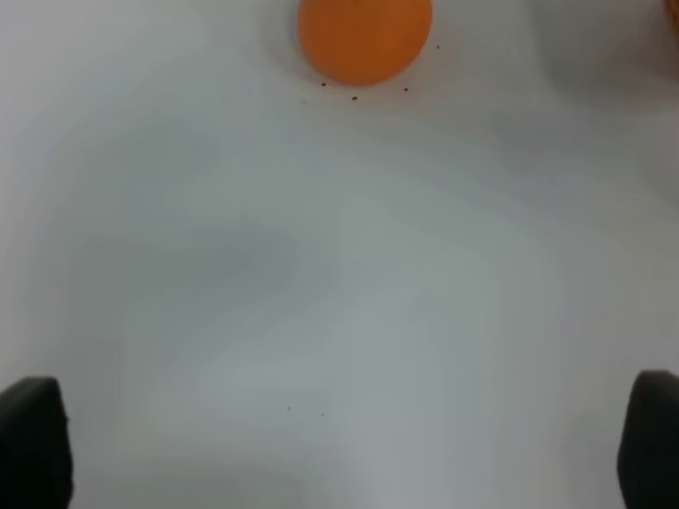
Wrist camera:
[request] What's the camera's distance to the spot at pixel (430, 194)?
[reply] Around 0.432 metres
[request] Is the spot at pixel (561, 424) farther from the camera than the spot at pixel (663, 416), or is it the other way around?
[reply] The spot at pixel (561, 424)
[request] What's the distance from my viewpoint to the spot at pixel (192, 494)?
[reply] Around 0.350 metres
[request] The spot at pixel (624, 269): less than 0.2 metres from camera?
[reply] No
[request] what depth is the spot at pixel (368, 280) at
[reply] Around 0.404 metres
[request] Estimate how far the spot at pixel (368, 280) lies from the spot at pixel (561, 424) in the physical scene.
[reply] Around 0.120 metres
